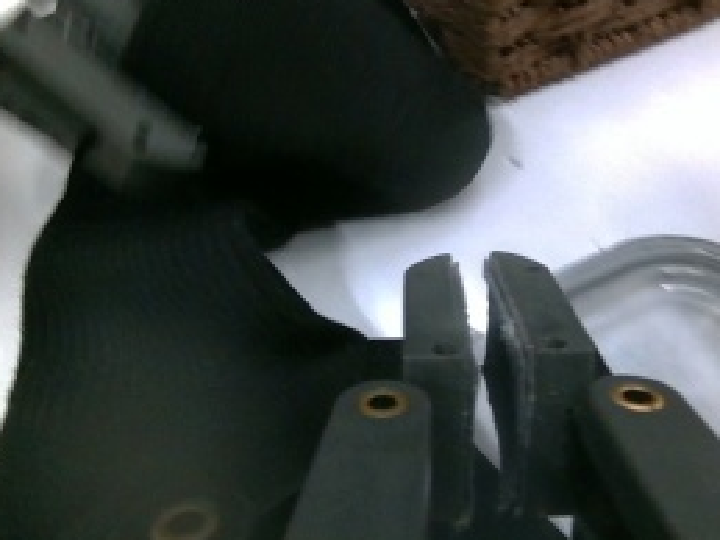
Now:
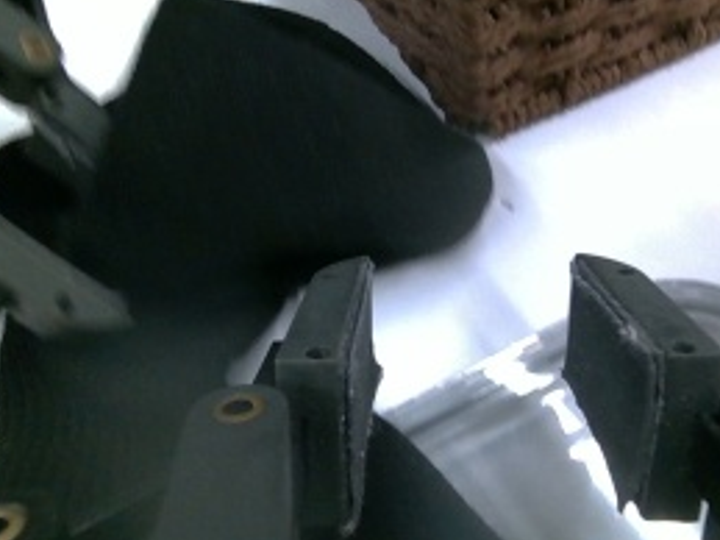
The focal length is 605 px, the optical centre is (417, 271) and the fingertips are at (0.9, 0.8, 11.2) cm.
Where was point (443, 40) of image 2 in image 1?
out of view
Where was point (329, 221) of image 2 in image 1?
[343, 146]
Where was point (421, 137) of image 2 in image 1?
[431, 85]
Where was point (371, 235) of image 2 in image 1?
[374, 174]
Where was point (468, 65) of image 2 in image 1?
[482, 23]
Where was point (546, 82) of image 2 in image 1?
[558, 44]
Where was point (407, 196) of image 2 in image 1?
[415, 148]
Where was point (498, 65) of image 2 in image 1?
[511, 24]
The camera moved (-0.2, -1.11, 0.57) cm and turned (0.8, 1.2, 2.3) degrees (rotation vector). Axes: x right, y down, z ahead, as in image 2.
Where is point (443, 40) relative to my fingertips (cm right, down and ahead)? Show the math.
Match in image 1: out of view, so can't triangulate
Estimated depth ≈ 16.2 cm
Right of the camera = (x - centre x) × depth / focal length = (443 - 417) × 16.2 / 605 = 0.7 cm
Down from the camera = (y - centre y) × depth / focal length = (40 - 271) × 16.2 / 605 = -6.2 cm
Offset = (right, down, depth) - fingertips = (0.7, -6.2, 16.2) - (0.9, 0.8, 11.2) = (-0.2, -7.0, 5.0) cm
Would the fingertips close on that exact spot? no
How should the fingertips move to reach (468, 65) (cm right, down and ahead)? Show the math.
Match in image 1: (482, 23)
Lens distortion: small
Corrected for the turn = (482, 23) rotated by (-0.8, -1.2, -2.3) degrees = (459, 31)
Shift in y = 31 - 65 = -34 px
Pixels from centre = 31 - 271 = -240 px
Depth = (focal length × move down - pixels from centre × move ahead) / shift = (605 × (-1.11) - (-240) × 0.57) / (-34) = (-671.55 - (-136.8)) / (-34) = -534.75 / (-34) = 15.7 cm
Right of the camera = (x - centre x) × depth / focal length = (468 - 417) × 15.7 / 605 = 1.3 cm
Down from the camera = (y - centre y) × depth / focal length = (65 - 271) × 15.7 / 605 = -5.3 cm
Offset = (right, down, depth) - fingertips = (1.3, -5.3, 15.7) - (0.9, 0.8, 11.2) = (0.4, -6.1, 4.5) cm
Would the fingertips close on that exact spot? no
